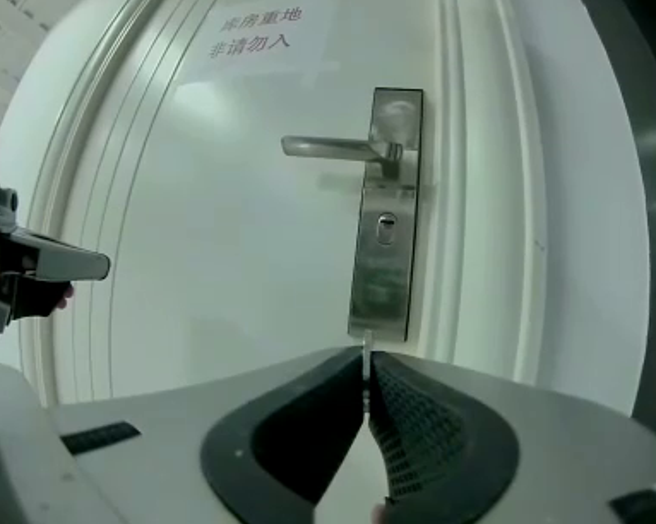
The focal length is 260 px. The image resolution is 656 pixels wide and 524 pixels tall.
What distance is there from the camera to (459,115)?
25.2 centimetres

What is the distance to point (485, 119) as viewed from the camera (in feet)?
0.77

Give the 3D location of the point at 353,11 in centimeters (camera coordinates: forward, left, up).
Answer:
(33.7, -2.7, 44.9)

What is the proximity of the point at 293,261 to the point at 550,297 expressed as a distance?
304mm

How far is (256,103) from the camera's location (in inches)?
14.51

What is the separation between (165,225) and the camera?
1.301 feet

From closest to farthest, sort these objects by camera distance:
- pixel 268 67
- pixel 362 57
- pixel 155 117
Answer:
pixel 362 57 < pixel 268 67 < pixel 155 117

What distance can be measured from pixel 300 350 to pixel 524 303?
10.21 inches

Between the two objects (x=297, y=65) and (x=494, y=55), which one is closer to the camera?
(x=494, y=55)

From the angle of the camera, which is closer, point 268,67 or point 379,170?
point 379,170

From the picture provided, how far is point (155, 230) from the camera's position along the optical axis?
0.40 m

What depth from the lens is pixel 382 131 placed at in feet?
1.01

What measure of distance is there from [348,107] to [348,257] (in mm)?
215

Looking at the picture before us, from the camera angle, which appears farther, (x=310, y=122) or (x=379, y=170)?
(x=310, y=122)

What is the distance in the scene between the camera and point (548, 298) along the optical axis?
216 millimetres

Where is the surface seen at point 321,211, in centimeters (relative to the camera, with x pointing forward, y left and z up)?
(32.7, 1.0, 6.4)

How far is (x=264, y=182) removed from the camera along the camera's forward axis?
0.35m

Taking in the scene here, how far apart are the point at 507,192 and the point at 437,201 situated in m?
0.08

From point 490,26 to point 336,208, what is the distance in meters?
0.35

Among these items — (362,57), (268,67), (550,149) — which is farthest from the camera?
(268,67)

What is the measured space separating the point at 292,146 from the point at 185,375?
0.36 meters

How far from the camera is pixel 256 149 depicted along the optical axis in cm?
36.0

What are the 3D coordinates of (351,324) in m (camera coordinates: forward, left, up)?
(0.306, -0.027, -0.074)
